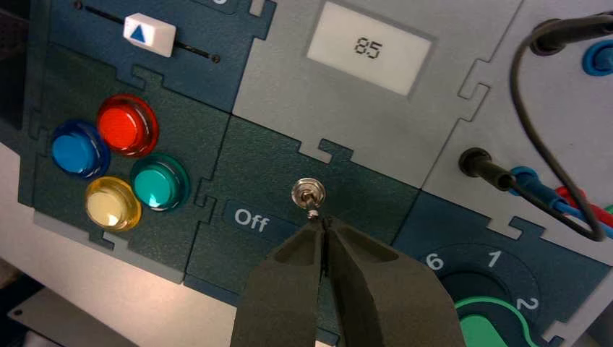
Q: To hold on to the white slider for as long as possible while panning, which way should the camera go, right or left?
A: Left
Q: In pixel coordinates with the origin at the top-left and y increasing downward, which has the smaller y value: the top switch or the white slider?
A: The white slider
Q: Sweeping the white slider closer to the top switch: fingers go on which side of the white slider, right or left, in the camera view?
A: Left
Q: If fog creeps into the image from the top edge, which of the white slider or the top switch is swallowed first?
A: The white slider
